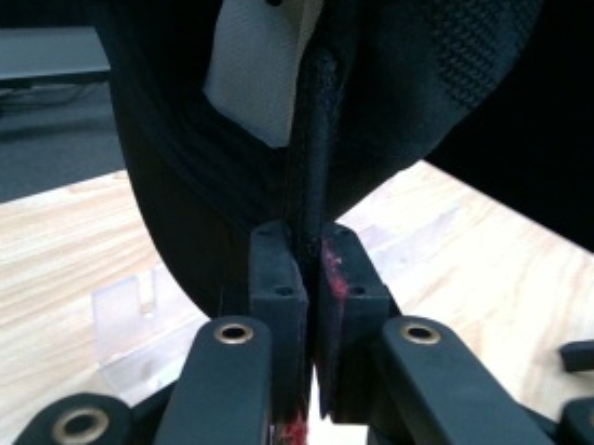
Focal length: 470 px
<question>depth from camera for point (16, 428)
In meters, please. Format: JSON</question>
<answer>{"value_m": 0.237}</answer>
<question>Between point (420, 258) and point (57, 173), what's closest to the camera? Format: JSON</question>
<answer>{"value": "point (420, 258)"}</answer>
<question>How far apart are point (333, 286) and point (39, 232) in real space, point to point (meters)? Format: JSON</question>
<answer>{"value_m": 0.348}</answer>
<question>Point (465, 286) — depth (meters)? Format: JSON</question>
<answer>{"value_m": 0.428}</answer>
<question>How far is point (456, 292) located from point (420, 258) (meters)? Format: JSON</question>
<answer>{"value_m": 0.044}</answer>
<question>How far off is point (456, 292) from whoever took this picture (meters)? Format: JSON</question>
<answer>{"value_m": 0.418}</answer>
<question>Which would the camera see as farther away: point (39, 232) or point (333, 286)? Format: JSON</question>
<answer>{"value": "point (39, 232)"}</answer>
